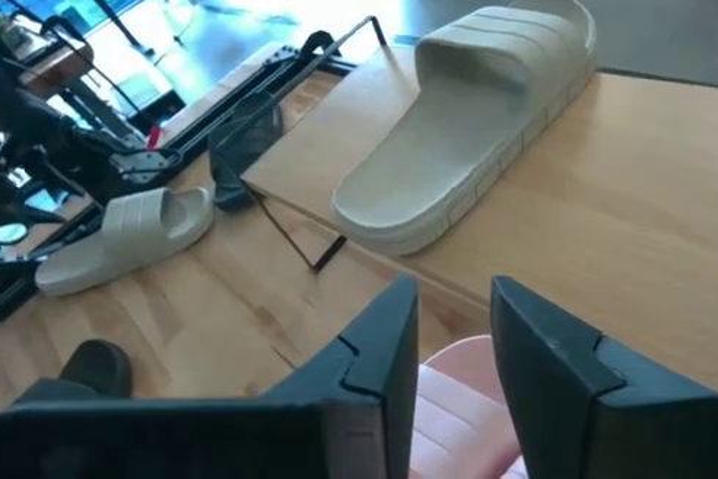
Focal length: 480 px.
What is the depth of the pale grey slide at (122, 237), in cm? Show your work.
Actual size ≈ 9.0 cm
Edge pixels: (109, 203), (135, 268)
Apparent size = sqrt((135 - 109)^2 + (268 - 203)^2) = 70 px
Depth = focal length * actual size / apparent size = 480 * 9.0 / 70 = 61.7 cm
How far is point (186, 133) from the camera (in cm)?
77.8
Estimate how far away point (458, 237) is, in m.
0.29
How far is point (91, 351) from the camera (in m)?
0.51
